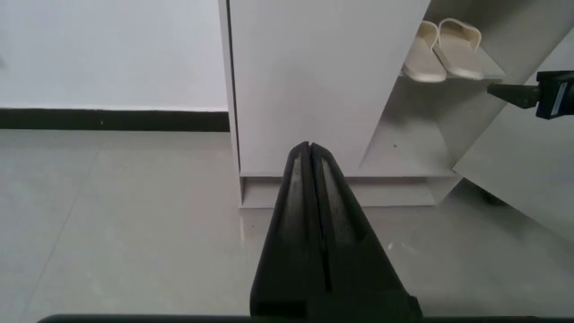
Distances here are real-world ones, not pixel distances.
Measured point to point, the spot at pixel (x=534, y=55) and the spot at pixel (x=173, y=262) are 31 inches apart.
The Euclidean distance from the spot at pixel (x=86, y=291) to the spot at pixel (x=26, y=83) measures 21 inches.
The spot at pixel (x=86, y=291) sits 23 inches from the camera.
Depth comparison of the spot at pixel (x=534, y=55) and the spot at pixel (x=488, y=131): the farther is the spot at pixel (x=488, y=131).
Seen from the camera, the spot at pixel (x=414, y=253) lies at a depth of 28 inches.
